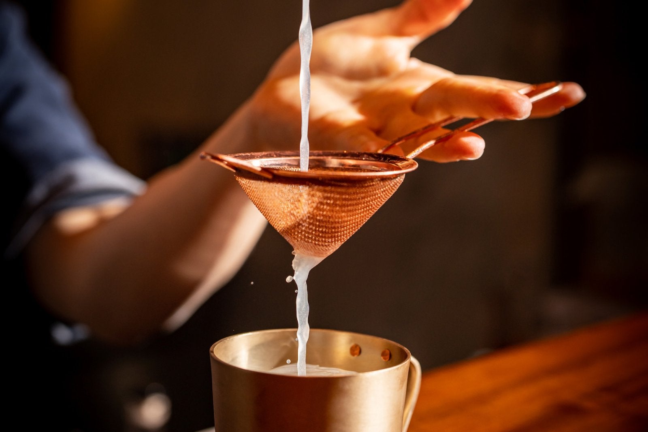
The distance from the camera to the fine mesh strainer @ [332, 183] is 35.9 cm.
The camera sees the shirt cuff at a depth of 64.4 cm.
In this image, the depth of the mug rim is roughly 31.7 cm.
